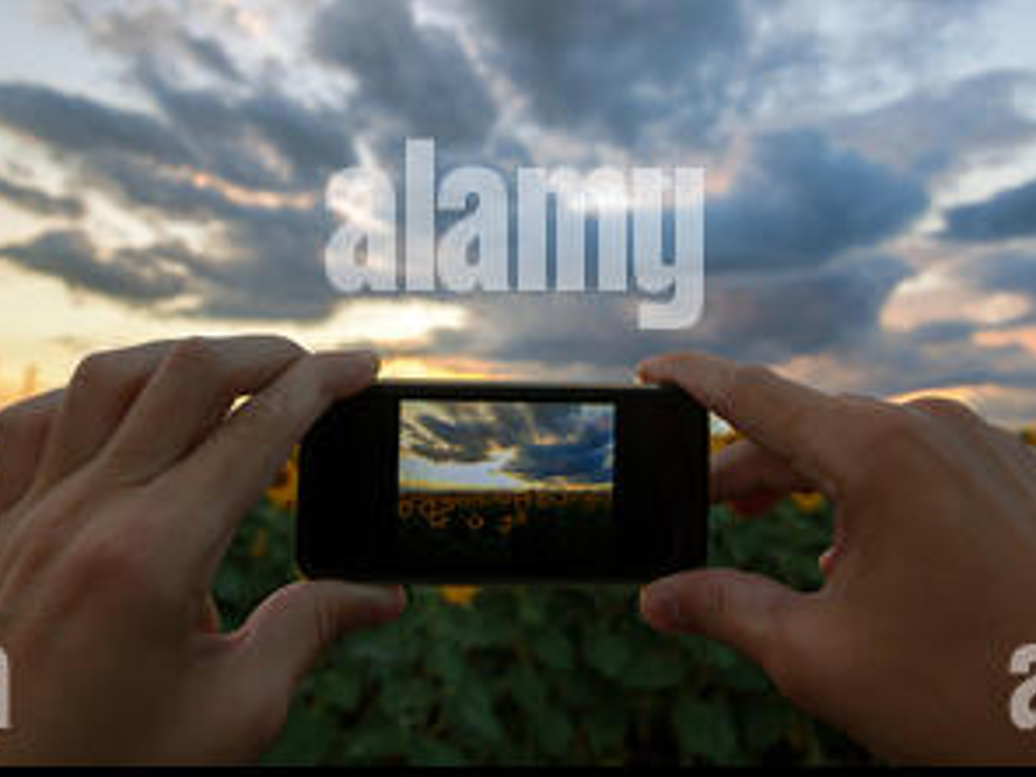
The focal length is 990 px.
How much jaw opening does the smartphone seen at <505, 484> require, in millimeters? roughly 60 millimeters
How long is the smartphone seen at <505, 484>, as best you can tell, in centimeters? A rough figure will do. roughly 12 centimeters
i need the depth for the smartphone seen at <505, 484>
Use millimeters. roughly 293 millimeters
